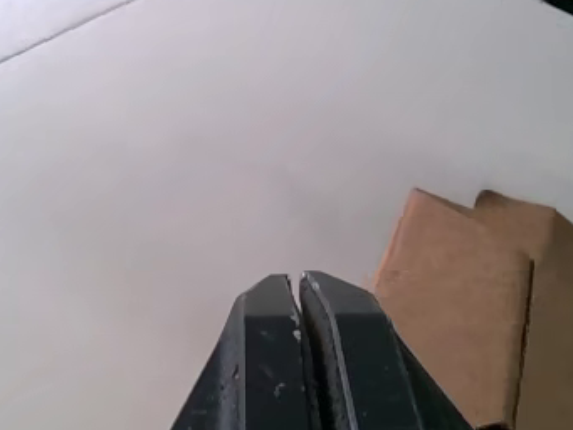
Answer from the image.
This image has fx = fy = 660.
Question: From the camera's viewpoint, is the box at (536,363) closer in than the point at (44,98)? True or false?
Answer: True

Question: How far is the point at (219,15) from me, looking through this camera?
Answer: I'd estimate 0.350 m.

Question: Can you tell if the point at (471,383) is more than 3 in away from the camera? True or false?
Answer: True

